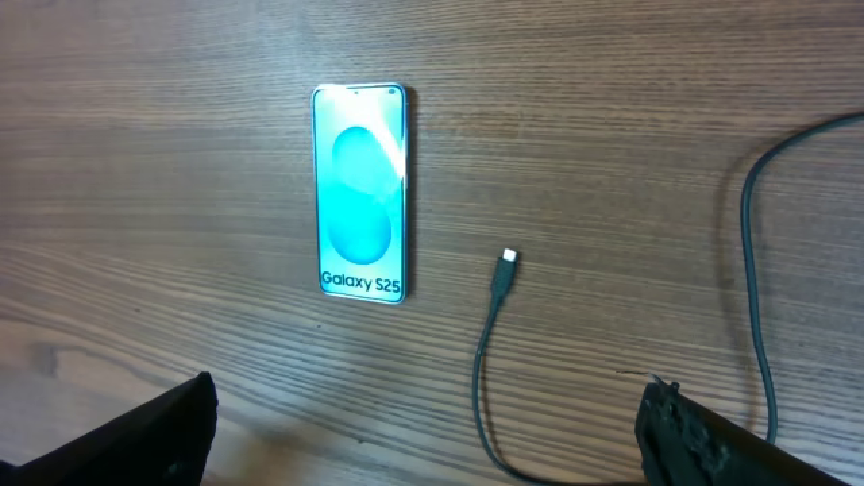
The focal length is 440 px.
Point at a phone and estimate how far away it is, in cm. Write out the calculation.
Position in the image: (358, 110)
Opposite edges: (359, 85), (359, 297)
Apparent size = 297 - 85 = 212 px
Real size ≈ 14.6 cm
Distance = focal length * real size / apparent size = 440 * 14.6 / 212 = 30.3 cm
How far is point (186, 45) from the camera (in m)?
0.338
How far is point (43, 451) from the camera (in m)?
0.512
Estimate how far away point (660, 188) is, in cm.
24.5
